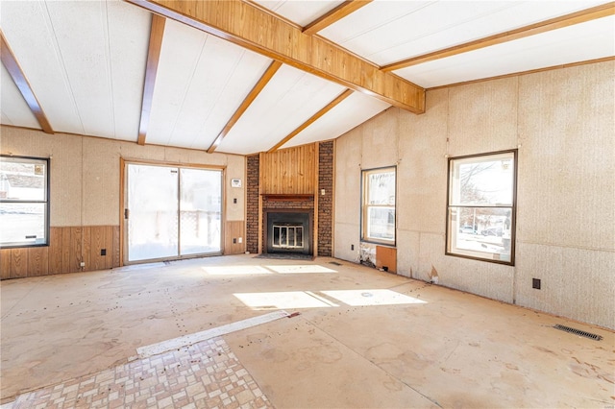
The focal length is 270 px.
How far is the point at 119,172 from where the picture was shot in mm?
5230

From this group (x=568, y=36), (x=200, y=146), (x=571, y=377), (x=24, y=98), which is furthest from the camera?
(x=200, y=146)

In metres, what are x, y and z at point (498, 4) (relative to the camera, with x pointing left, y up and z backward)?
(-1.64, 1.73, -2.31)

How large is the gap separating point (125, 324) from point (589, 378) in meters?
4.20

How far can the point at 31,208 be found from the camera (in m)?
4.58

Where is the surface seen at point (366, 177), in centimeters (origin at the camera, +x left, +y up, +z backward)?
(-125, 58, -568)

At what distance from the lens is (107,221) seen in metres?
5.12

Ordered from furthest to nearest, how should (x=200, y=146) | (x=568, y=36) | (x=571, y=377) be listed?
(x=200, y=146), (x=568, y=36), (x=571, y=377)

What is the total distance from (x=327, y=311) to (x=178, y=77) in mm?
3426

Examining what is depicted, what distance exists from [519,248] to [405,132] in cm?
251

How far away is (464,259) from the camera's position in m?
4.04

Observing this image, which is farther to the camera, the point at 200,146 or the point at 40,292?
the point at 200,146

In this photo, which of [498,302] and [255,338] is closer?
[255,338]

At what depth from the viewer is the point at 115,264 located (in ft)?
17.2

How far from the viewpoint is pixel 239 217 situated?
668 centimetres

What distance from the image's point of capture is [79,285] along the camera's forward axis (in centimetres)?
411

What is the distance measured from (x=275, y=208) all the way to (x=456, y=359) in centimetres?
491

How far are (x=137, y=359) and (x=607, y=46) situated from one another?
538 centimetres

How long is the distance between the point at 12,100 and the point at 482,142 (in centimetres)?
645

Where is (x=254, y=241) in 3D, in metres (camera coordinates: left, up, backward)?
(1.35, -0.93, -6.77)

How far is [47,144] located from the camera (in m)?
4.64

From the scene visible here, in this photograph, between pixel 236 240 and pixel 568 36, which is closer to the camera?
pixel 568 36

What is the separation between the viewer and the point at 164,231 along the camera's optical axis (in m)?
5.78
